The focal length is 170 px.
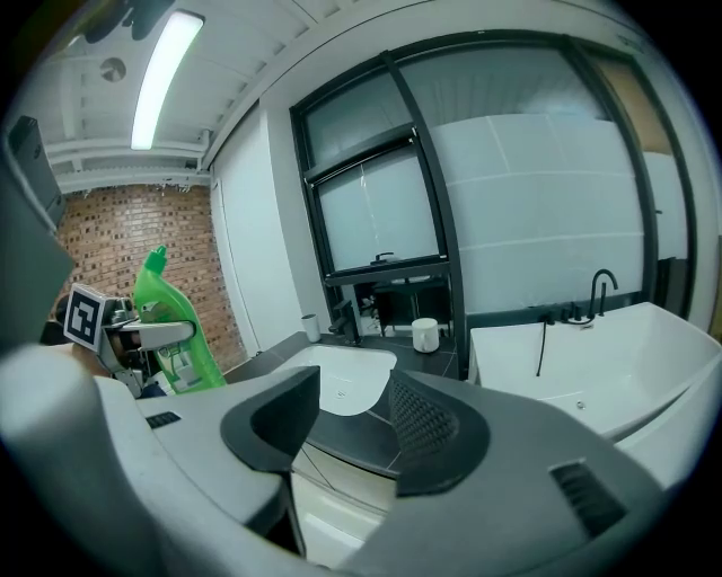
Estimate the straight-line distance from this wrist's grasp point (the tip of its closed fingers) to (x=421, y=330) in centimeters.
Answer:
44.5

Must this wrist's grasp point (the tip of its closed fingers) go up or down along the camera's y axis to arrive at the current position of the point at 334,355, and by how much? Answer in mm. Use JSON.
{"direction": "down", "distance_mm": 211}

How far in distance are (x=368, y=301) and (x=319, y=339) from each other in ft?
2.107

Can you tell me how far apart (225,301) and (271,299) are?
1.019 meters

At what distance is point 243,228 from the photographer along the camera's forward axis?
127.1 cm

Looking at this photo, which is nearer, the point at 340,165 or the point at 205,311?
the point at 340,165

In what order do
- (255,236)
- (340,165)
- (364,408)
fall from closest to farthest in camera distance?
1. (364,408)
2. (340,165)
3. (255,236)

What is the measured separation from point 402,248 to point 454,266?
340 millimetres

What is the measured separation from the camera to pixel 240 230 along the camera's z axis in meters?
1.298

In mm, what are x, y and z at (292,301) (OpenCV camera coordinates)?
(-450, 97, 1133)

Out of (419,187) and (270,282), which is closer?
(419,187)

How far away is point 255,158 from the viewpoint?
39.99 inches

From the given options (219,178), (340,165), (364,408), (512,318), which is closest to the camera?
(364,408)

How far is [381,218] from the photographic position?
3.507 ft

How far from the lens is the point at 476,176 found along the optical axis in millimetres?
757

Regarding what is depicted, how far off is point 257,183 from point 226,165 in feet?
2.630

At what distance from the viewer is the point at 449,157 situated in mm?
790

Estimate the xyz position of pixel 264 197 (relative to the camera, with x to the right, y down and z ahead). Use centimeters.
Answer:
(-66.5, -64.0, 104.6)

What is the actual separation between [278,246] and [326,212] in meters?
0.459

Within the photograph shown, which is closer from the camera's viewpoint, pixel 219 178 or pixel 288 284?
pixel 288 284

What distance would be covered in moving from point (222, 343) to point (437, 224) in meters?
2.403

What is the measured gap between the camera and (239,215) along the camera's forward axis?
4.152 feet

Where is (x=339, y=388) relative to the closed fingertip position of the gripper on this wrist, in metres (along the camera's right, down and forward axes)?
(-0.046, 0.233, 0.333)

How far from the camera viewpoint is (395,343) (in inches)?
24.25

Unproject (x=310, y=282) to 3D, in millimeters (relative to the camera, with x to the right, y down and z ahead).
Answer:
(-345, -37, 1221)

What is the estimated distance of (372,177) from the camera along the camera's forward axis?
101.9 centimetres

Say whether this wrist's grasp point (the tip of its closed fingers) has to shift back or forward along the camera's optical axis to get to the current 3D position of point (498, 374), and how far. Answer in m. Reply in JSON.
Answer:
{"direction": "forward", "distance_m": 0.402}
